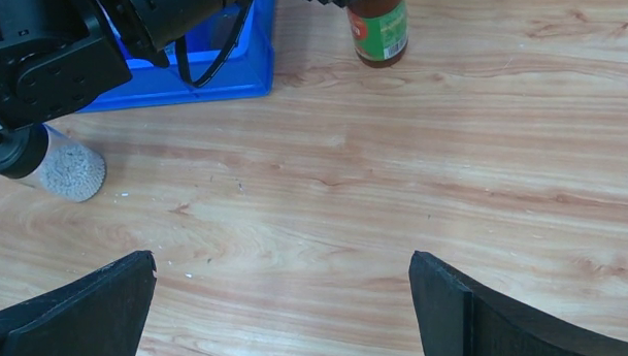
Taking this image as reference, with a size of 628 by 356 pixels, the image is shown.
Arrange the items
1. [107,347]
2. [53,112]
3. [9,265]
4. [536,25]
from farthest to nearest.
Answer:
[9,265] > [536,25] > [53,112] > [107,347]

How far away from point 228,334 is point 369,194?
0.189 meters

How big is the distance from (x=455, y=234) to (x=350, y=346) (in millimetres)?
136

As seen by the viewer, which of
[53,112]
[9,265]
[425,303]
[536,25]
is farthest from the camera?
[9,265]

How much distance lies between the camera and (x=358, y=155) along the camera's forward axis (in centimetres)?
43.9

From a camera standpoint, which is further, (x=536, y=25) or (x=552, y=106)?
(x=536, y=25)

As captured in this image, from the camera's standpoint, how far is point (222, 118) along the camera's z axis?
0.488 metres

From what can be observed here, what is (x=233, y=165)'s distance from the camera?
467 millimetres

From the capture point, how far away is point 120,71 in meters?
0.241

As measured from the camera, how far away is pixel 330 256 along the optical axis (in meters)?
0.414

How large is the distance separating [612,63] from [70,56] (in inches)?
17.25

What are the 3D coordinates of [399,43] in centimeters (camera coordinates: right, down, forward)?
(8.0, -12.5, 42.4)

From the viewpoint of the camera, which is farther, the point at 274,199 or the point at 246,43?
the point at 274,199

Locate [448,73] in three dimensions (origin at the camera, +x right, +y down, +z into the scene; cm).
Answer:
(13.1, -10.2, 44.5)

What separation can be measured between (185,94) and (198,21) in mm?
242

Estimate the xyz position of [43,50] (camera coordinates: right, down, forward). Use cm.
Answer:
(-13.2, -6.3, 21.4)

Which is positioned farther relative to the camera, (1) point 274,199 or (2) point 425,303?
(1) point 274,199

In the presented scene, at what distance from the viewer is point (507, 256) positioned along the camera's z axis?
1.247ft

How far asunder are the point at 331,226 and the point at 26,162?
29.4cm

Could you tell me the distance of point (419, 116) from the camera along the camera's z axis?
17.24 inches

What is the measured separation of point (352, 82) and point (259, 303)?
0.242 meters

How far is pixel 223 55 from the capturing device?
393mm

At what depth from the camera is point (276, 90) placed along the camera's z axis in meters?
0.483
